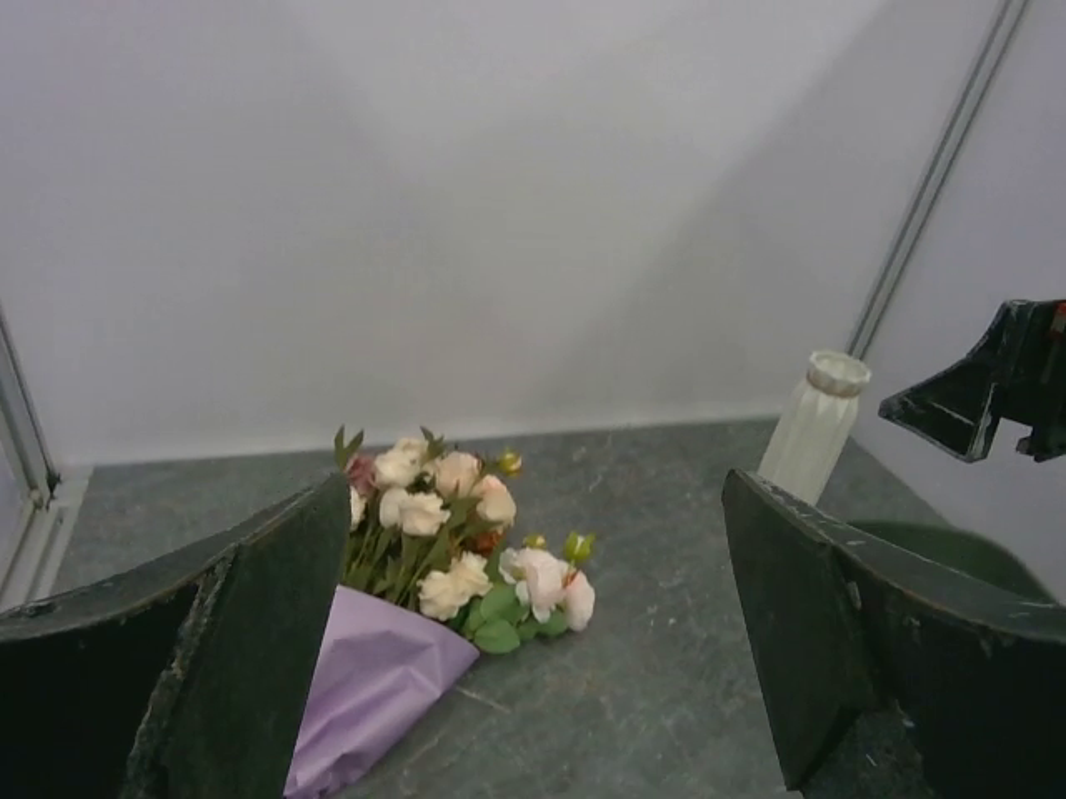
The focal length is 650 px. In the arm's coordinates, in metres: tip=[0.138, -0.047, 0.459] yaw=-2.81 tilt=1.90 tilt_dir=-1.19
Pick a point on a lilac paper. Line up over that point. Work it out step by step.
Lilac paper: at (390, 661)
Spot straight below the gripper: below the image
Offset right in the image ~ -0.069 m
Offset up in the image ~ 0.223 m
Image right, in the arm's axes = (cos(yaw), sin(yaw)) = (cos(-2.81), sin(-2.81)) = (-0.946, -0.326)
Image up, in the arm's axes = (-sin(yaw), cos(yaw)) = (0.326, -0.946)
Move = offset right * image right + offset up * image up = -0.069 * (-0.946, -0.326) + 0.223 * (0.326, -0.946) = (0.138, -0.188) m
Goal = tip + move = (0.138, -0.047) + (0.138, -0.188) = (0.276, -0.235) m
Distance to move = sqrt(0.138**2 + (-0.188)**2) = 0.233 m
Lined up before the move (within 0.02 m)? 0.233 >= 0.02, so no
